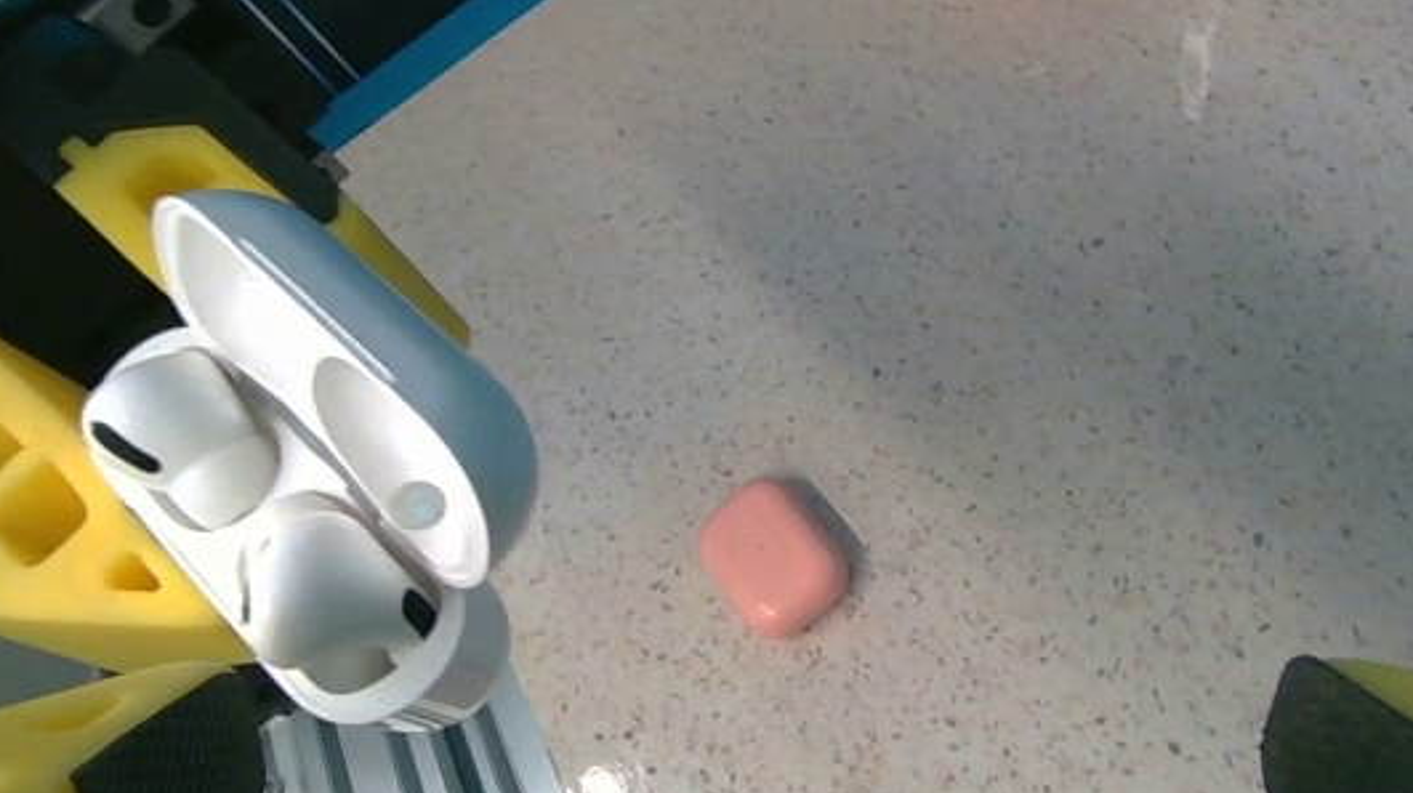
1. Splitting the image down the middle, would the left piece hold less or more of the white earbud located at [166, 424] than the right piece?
more
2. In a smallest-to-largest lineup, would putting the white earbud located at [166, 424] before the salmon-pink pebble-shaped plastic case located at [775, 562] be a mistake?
no
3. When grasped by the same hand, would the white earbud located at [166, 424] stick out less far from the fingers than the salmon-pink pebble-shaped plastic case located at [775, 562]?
yes
